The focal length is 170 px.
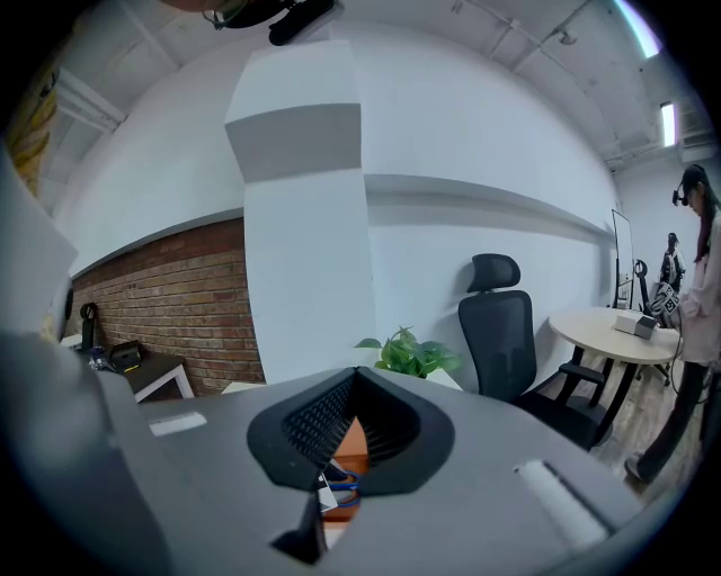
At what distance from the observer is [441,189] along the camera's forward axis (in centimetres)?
65.3

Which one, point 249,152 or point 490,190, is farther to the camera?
point 490,190

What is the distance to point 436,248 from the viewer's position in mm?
740

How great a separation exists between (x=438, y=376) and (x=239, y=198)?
0.97 metres

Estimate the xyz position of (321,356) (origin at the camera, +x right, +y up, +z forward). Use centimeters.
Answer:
(-13.3, -24.0, 54.2)

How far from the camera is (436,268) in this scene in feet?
2.46

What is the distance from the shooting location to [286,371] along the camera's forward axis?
539 millimetres

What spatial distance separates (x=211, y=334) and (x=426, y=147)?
4.265 feet

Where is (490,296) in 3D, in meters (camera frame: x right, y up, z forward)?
(0.627, -0.054, 0.705)

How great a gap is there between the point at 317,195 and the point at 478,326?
0.82m

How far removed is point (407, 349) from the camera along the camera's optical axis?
437mm

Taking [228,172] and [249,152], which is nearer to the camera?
[249,152]

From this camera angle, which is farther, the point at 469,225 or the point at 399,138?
the point at 469,225

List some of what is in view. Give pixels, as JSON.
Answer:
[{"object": "blue scissors", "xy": [337, 480]}]

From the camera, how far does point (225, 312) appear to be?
680mm

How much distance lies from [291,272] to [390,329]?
1.624 ft

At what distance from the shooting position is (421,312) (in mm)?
765

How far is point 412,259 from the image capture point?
73.6 cm
